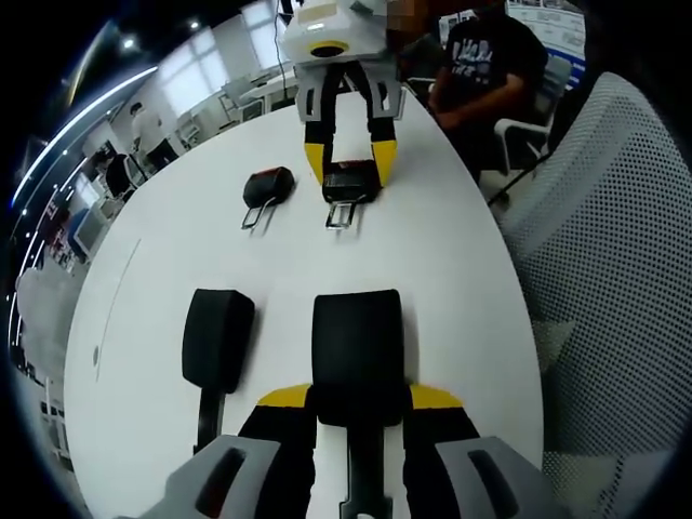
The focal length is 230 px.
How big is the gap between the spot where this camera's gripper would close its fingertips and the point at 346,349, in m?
0.027

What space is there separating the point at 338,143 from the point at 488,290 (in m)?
0.257

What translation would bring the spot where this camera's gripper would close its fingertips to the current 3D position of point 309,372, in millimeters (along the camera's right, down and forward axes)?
(-32, 2, 15)

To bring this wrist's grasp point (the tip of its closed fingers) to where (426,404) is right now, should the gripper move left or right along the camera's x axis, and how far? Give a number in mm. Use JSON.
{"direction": "right", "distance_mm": 25}

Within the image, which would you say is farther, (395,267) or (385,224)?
(385,224)

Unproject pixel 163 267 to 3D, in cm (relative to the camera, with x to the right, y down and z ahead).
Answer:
(-23.9, -0.9, 21.0)

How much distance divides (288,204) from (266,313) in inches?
4.49

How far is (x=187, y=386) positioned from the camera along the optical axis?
133 mm

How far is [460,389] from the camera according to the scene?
11.1 centimetres

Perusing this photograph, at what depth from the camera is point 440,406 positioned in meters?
0.077

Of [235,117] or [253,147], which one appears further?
[235,117]

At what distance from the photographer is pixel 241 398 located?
126 millimetres

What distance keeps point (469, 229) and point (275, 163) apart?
0.831 ft

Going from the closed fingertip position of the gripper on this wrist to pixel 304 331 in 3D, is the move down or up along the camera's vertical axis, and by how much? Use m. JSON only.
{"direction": "up", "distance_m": 0.021}

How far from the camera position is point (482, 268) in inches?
5.80

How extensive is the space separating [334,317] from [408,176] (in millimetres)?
166

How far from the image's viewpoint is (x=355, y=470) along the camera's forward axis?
8.3 centimetres

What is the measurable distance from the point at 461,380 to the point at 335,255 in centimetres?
12.3

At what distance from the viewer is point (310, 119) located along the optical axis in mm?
176

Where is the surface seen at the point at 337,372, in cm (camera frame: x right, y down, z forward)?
(-0.9, 4.6, 10.1)

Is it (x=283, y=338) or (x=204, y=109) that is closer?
(x=283, y=338)

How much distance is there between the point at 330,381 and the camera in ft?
0.326

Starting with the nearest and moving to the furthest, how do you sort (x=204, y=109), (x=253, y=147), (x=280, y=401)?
(x=280, y=401) → (x=253, y=147) → (x=204, y=109)

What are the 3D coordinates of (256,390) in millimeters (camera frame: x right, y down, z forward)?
(-66, 77, 128)

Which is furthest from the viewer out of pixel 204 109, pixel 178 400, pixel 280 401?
pixel 204 109

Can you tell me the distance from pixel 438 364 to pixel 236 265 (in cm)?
18.0

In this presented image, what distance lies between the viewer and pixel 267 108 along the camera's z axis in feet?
4.820
